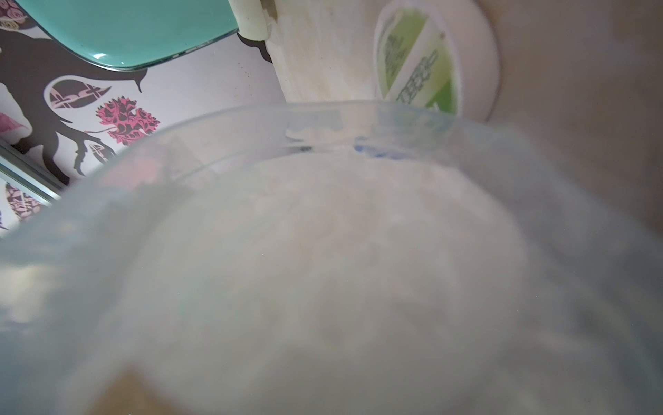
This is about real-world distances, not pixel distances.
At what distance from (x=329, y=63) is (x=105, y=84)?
417 millimetres

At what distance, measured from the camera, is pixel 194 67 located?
0.401m

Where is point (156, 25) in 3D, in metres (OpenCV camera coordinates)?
(-0.148, -0.144, 0.206)

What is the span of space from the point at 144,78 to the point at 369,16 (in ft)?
1.449

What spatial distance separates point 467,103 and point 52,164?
1.990 feet

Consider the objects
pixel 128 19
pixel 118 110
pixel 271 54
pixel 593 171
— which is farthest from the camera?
pixel 118 110

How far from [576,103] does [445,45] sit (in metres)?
0.035

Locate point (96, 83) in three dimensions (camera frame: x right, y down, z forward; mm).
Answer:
(-358, -170, 366)

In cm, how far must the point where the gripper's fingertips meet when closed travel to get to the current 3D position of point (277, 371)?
5.4

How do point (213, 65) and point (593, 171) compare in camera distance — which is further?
point (213, 65)

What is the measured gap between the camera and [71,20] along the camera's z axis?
0.188 meters

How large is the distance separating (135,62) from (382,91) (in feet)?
0.789

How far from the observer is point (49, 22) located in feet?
0.609

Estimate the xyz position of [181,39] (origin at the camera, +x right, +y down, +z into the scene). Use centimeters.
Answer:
(-13.4, -14.0, 21.8)

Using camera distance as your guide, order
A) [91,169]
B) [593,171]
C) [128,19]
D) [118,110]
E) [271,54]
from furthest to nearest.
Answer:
1. [91,169]
2. [118,110]
3. [271,54]
4. [128,19]
5. [593,171]

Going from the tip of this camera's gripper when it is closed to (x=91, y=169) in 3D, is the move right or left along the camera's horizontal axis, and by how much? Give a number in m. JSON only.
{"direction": "left", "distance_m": 0.424}

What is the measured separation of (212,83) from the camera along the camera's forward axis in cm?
42.4

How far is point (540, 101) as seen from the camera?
54 mm

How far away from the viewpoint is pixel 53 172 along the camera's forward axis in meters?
0.405

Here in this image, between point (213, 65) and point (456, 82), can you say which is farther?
point (213, 65)

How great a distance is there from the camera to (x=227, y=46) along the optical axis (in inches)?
15.86

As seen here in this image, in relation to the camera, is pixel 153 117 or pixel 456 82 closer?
pixel 456 82

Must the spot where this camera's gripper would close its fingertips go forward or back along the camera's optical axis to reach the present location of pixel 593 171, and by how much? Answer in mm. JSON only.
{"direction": "back", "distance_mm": 45}

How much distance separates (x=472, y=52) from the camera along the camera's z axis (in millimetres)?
63

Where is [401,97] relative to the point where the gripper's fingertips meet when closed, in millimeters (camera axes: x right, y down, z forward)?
(33, -92, 5)

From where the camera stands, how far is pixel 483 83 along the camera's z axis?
6.4 centimetres

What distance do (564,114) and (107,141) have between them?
0.571 m
